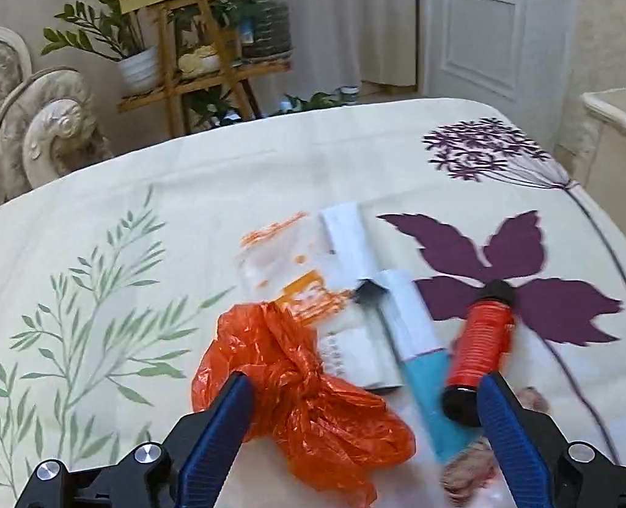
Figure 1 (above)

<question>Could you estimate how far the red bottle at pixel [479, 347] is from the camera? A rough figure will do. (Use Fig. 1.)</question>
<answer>13 centimetres.</answer>
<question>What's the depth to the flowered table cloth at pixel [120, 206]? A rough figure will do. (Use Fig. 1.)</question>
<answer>29 centimetres.</answer>
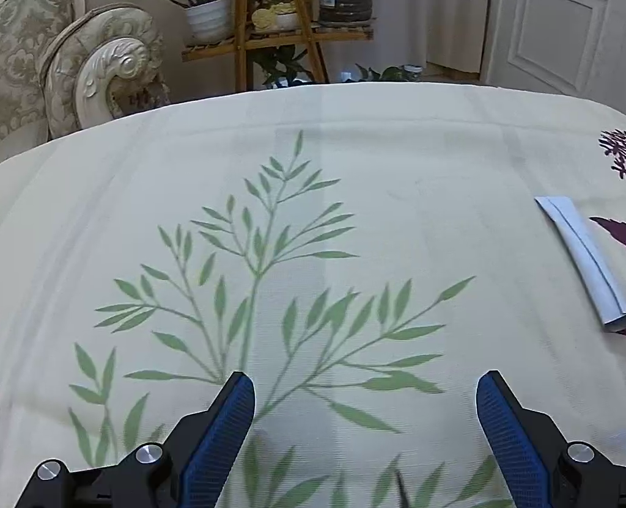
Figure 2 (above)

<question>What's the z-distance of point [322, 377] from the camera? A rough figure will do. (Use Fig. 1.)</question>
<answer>12 centimetres.</answer>
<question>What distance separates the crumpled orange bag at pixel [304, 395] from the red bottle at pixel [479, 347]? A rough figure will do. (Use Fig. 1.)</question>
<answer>7 centimetres.</answer>
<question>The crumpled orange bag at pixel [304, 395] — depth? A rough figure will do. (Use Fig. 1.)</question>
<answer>12 centimetres.</answer>
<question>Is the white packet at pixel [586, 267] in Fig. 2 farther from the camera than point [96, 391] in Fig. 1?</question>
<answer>No.</answer>
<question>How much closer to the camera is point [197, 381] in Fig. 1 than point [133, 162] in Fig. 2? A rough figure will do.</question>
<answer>14 centimetres.</answer>
